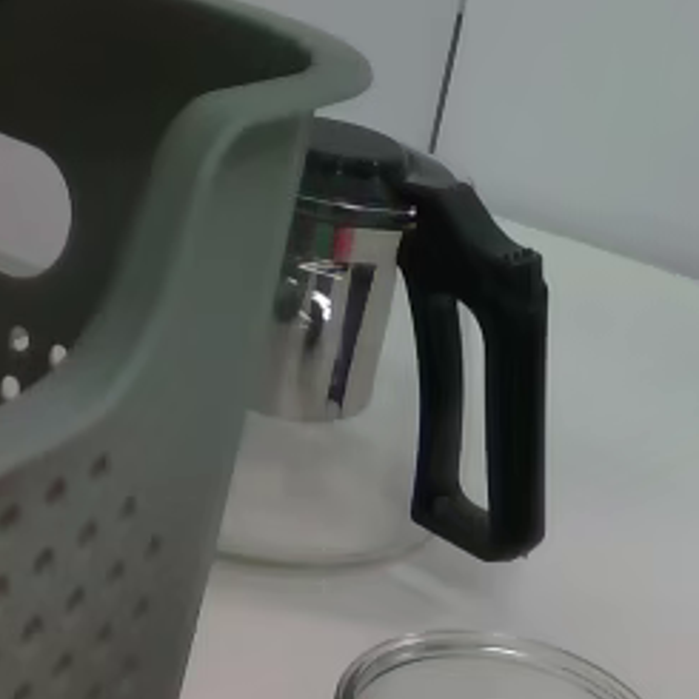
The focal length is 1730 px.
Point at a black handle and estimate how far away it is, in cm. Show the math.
Pixel: (457, 261)
Endpoints: (473, 189), (473, 554)
Size in pixels = 554 - 189 = 365 px
True size: about 10.5 cm
Depth = focal length * true size / size in pixels = 1730 * 10.5 / 365 = 49.8 cm
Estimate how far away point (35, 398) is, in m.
0.220
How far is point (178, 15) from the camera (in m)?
0.311
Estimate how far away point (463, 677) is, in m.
0.446
